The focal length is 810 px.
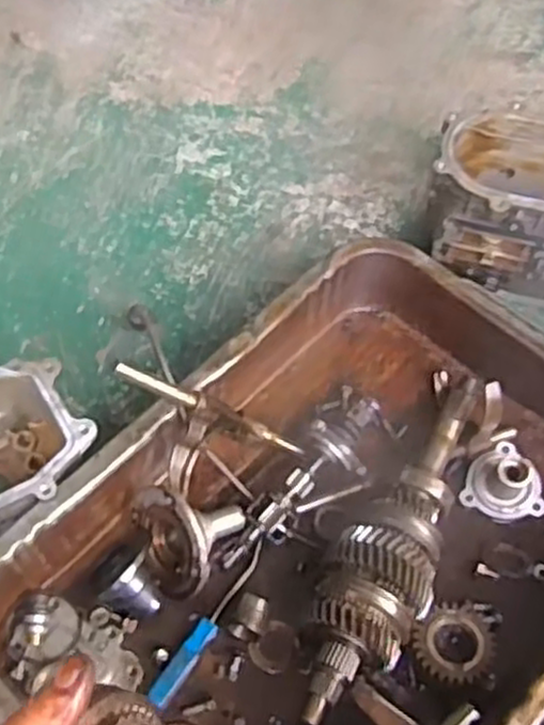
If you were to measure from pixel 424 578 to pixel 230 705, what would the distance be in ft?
0.722

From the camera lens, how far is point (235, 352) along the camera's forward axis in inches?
33.18

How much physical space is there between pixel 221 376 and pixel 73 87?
579mm

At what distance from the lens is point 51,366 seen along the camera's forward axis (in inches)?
31.02

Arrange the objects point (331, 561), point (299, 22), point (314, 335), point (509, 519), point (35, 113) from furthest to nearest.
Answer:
1. point (299, 22)
2. point (35, 113)
3. point (314, 335)
4. point (509, 519)
5. point (331, 561)

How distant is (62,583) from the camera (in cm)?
79.5

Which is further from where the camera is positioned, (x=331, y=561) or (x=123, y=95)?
(x=123, y=95)

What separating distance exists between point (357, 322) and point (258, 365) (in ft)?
0.440

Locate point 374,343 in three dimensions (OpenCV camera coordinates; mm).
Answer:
(117, -21, 960)

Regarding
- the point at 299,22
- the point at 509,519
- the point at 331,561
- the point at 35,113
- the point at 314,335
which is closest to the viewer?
the point at 331,561

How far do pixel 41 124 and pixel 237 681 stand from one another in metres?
0.801

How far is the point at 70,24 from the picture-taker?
1.213 metres

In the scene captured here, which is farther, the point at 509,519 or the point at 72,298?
the point at 72,298

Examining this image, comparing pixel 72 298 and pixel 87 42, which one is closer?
pixel 72 298

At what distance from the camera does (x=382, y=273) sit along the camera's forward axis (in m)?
0.959

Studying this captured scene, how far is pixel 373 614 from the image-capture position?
728mm

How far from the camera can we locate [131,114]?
1.137 m

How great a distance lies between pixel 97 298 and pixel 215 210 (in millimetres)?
198

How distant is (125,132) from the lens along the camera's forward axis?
112.0 centimetres

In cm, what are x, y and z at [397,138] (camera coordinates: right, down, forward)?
(16.7, -30.3, 113.9)

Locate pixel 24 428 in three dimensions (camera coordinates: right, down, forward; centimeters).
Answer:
(-27.0, 7.2, 85.5)

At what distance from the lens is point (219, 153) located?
112.1 centimetres

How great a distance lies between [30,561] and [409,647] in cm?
36.9
